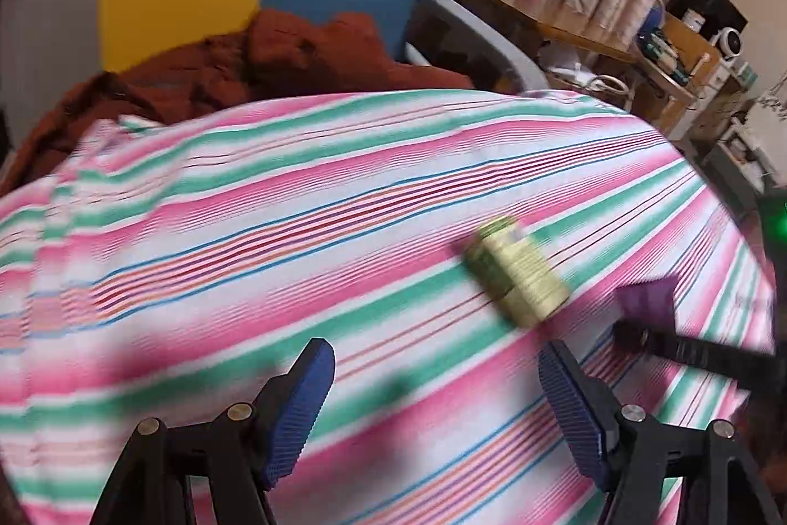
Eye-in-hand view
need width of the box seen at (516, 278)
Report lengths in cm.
roughly 4.6 cm

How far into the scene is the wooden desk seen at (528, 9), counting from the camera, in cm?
roughly 69.0 cm

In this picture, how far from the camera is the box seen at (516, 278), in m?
roughly 0.201 m

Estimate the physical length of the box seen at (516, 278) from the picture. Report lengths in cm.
roughly 7.1 cm

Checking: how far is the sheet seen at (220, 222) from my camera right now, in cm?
roughly 19.2 cm

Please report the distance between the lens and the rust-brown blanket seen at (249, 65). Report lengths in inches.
roughly 15.8 in

